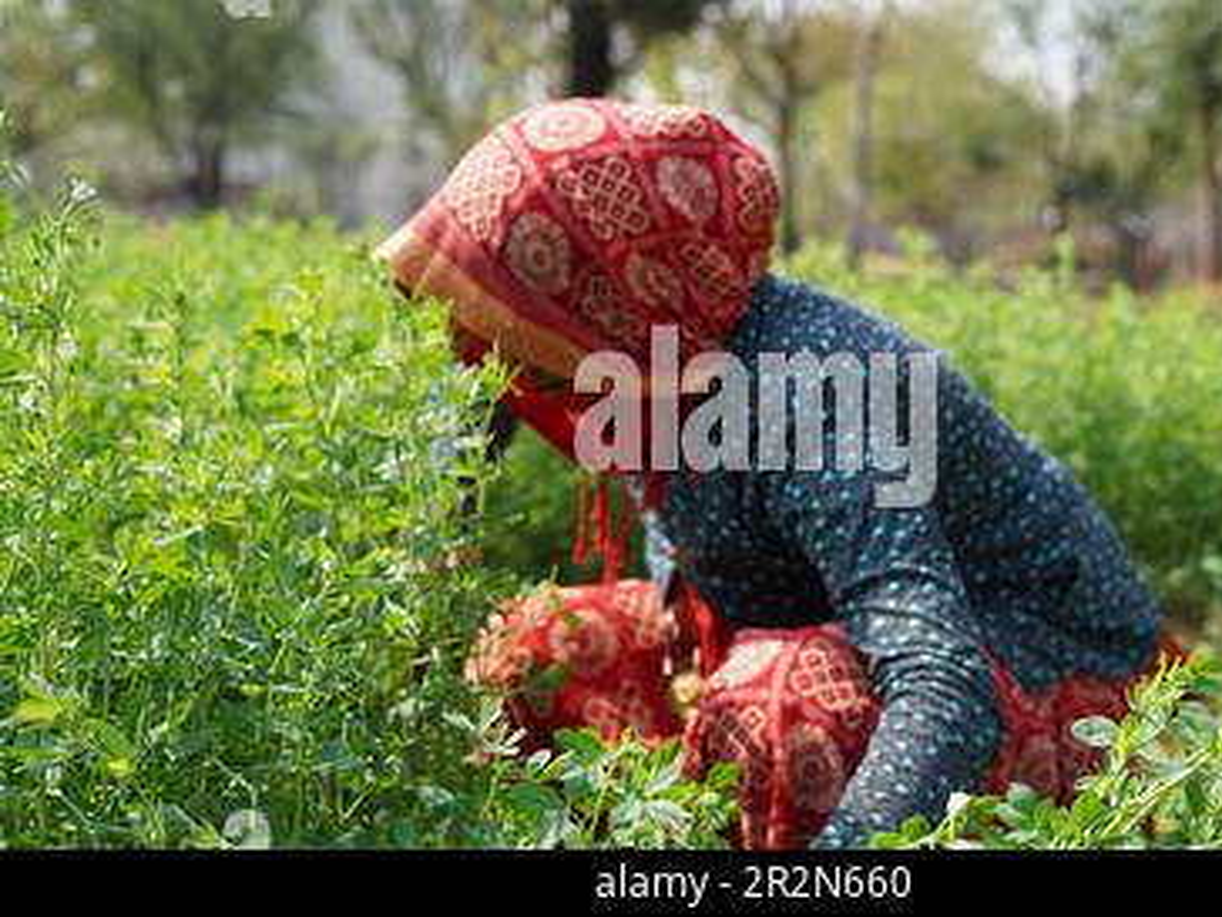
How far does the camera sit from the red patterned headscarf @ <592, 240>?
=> About 196.8 cm.
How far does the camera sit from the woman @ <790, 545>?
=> About 208.5 cm.
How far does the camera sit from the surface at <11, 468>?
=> About 151.2 cm.
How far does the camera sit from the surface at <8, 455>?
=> About 153.0 cm.
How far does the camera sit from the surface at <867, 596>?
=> About 191.5 cm.
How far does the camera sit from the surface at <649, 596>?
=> About 231.6 cm.
